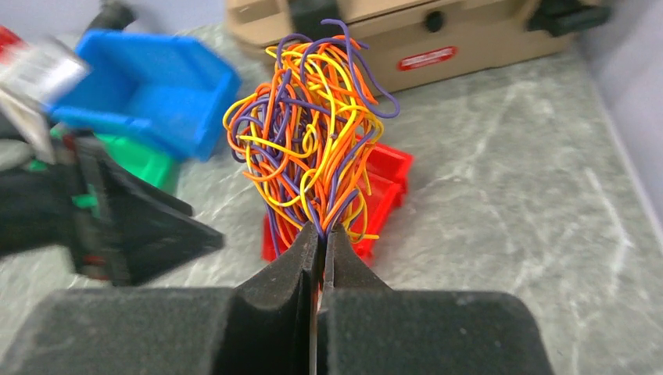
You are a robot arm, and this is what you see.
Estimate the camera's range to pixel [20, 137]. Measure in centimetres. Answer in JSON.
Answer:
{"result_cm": 20.3}
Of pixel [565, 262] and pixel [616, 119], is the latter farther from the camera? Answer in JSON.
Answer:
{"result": true}
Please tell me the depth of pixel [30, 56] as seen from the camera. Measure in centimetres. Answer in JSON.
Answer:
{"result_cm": 19.7}
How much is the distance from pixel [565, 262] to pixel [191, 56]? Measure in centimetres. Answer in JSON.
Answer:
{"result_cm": 56.7}
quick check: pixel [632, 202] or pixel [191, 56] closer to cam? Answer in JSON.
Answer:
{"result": "pixel [632, 202]"}
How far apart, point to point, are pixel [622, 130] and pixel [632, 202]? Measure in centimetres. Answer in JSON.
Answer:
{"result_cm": 11.6}
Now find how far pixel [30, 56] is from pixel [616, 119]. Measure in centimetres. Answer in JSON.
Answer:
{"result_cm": 62.3}
